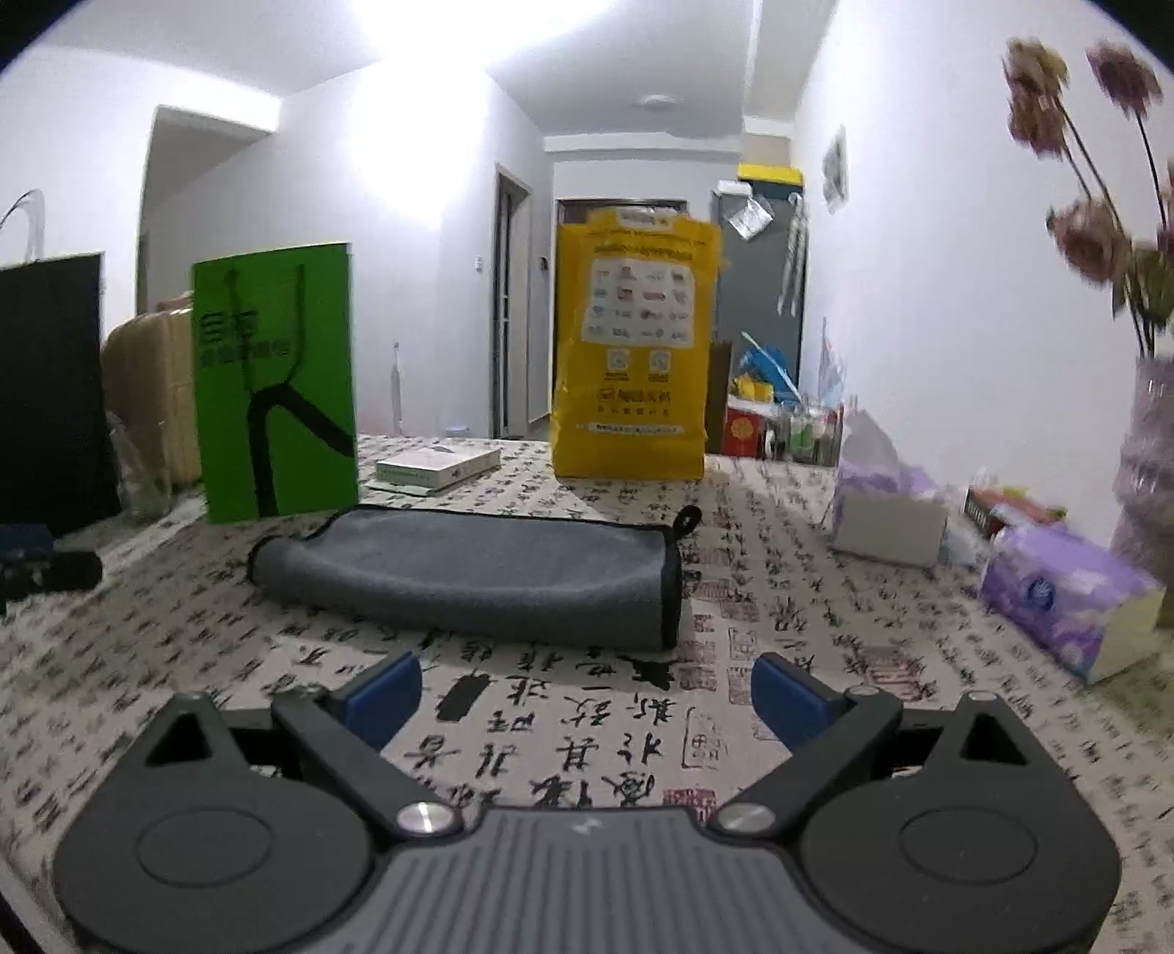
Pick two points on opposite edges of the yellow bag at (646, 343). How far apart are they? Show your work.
True span ≈ 17.2 cm
Opposite edges: (559, 341), (708, 346)
Span in pixels = sqrt((708 - 559)^2 + (346 - 341)^2) = 149 px
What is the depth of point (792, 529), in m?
0.508
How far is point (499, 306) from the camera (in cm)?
371.1
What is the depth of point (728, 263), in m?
2.865
